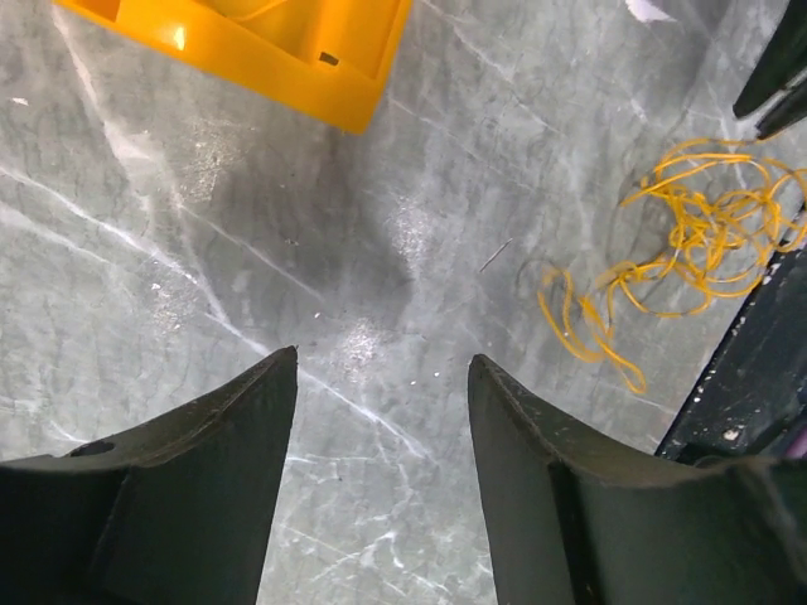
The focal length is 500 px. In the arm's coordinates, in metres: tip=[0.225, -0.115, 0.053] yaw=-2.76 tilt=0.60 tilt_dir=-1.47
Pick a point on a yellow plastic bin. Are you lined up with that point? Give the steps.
Yellow plastic bin: pixel (318, 56)
Spot straight below the gripper: (365, 314)
Error right in the picture ~ -0.016 m
Error up in the picture ~ 0.084 m
Picture right, in the arm's axes = (cos(yaw), sin(yaw)) = (cos(-2.76), sin(-2.76)) = (-0.928, -0.372)
Picture up, in the arm's axes = (-sin(yaw), cos(yaw)) = (0.372, -0.928)
Move = error right * picture right + error up * picture up = -0.016 * (-0.928, -0.372) + 0.084 * (0.372, -0.928) = (0.046, -0.072) m
New position = tip + move = (0.225, -0.115) + (0.046, -0.072) = (0.271, -0.187) m
Length of the move = sqrt(0.046**2 + (-0.072)**2) = 0.085 m
Lined up (within 0.02 m)? 0.085 >= 0.02, so no
